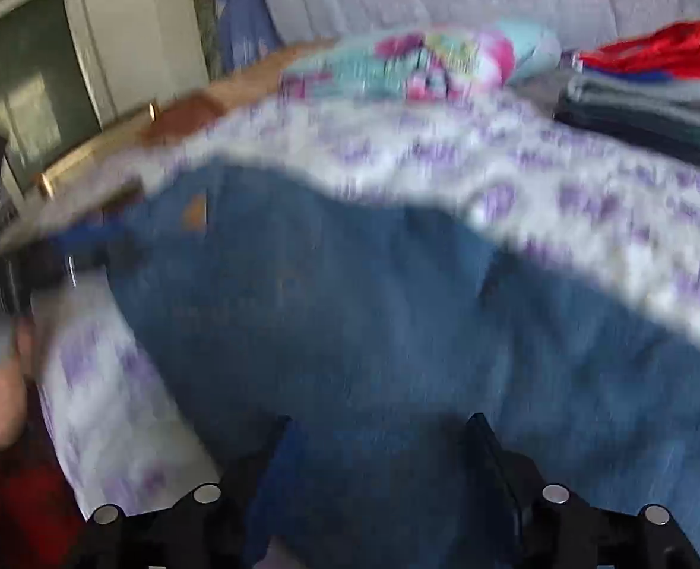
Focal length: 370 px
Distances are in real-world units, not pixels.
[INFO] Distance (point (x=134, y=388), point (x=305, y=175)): 229 mm.
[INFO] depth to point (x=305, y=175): 325 mm.
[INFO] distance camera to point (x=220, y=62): 1466 mm.
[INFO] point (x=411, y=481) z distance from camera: 101 mm.
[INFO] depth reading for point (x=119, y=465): 141 mm.
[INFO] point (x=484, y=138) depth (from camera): 348 mm.
